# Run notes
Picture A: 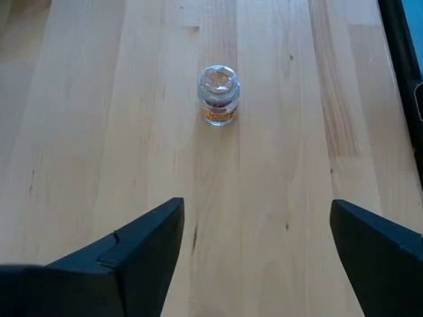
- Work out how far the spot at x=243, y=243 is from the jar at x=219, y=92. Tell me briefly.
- Straight line: 14.2 centimeters.
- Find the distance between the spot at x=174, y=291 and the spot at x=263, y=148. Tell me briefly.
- It's about 16.3 centimeters.
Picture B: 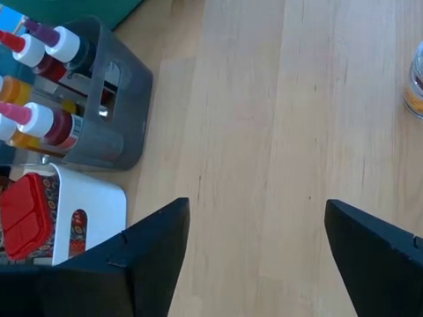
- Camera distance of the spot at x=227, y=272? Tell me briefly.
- 23.9 centimeters or so.
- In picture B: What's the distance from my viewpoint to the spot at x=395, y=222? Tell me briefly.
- It's roughly 19.0 centimeters from the lens.
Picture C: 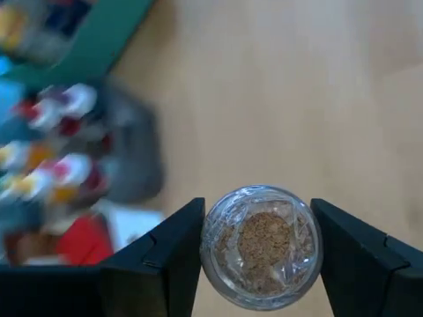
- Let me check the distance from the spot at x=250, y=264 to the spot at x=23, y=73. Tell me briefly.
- Somewhere around 38.9 centimeters.
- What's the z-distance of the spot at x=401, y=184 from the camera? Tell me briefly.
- Roughly 22.7 centimeters from the viewpoint.
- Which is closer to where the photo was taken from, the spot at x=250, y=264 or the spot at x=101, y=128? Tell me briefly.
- The closer one is the spot at x=250, y=264.
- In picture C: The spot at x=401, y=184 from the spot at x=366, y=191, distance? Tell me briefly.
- Approximately 2.8 centimeters.
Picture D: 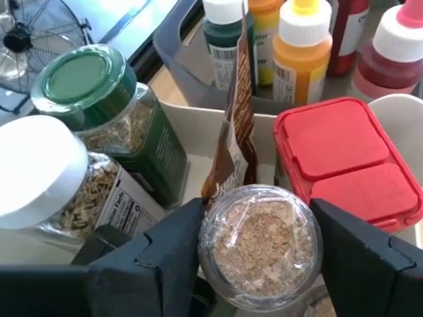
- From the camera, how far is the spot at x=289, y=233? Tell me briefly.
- Approximately 8.3 centimeters.
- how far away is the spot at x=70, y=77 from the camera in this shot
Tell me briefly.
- That's 13.9 centimeters.
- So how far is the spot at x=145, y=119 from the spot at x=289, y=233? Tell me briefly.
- Estimated: 10.1 centimeters.
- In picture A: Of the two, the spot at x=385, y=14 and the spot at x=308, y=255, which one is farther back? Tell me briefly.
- The spot at x=385, y=14 is the farther one.
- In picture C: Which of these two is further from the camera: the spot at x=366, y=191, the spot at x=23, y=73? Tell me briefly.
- The spot at x=23, y=73, I'd say.
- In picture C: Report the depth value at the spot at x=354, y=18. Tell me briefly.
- 26.7 centimeters, roughly.
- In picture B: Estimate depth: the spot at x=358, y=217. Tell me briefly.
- Somewhere near 8.4 centimeters.
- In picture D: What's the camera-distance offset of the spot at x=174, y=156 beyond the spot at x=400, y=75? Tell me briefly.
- Around 5.0 centimeters deeper.
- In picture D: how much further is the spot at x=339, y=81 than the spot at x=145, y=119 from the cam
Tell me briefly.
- By about 7.7 centimeters.
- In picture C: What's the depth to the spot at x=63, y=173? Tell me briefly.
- I'd estimate 27.6 centimeters.
